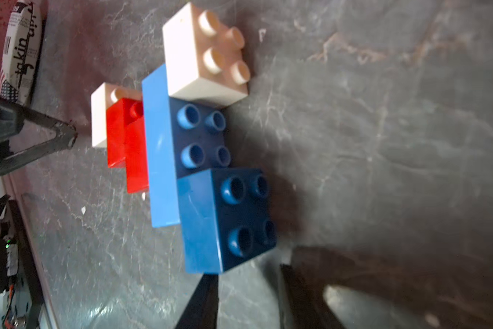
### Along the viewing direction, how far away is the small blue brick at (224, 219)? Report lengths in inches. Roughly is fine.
Measured from the camera, the small blue brick at (224, 219) is 3 in away.

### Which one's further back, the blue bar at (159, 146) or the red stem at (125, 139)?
In this photo, of the blue bar at (159, 146) and the red stem at (125, 139), the more distant one is the red stem.

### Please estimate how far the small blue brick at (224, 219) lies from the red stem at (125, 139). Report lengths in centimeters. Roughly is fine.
The small blue brick at (224, 219) and the red stem at (125, 139) are 7 cm apart.

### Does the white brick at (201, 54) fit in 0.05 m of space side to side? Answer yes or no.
Yes

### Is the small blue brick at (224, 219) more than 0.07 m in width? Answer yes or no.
No

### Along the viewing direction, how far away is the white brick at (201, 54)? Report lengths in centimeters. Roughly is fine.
The white brick at (201, 54) sits 10 cm from the camera.

